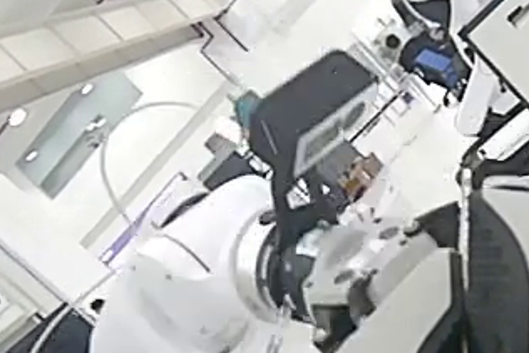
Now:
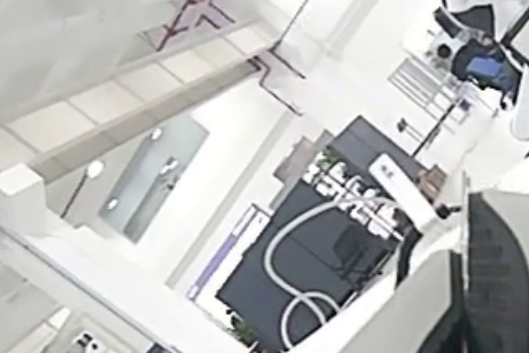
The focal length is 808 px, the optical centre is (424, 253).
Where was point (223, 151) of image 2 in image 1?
[155, 114]
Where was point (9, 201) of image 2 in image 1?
out of view
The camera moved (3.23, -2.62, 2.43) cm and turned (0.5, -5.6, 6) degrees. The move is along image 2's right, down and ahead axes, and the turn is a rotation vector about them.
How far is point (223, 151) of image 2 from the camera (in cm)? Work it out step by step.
Match in image 1: (155, 114)
Lens distortion: small
With the camera's turn undone = (155, 114) rotated by (-0.5, 5.6, -6) degrees = (228, 149)
Disparity in x = 228 - 223 = 5 px, too small to triangulate
Depth ≈ 578.0 cm
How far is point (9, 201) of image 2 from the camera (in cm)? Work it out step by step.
Match in image 1: out of view, so can't triangulate
Depth ≈ 470.4 cm
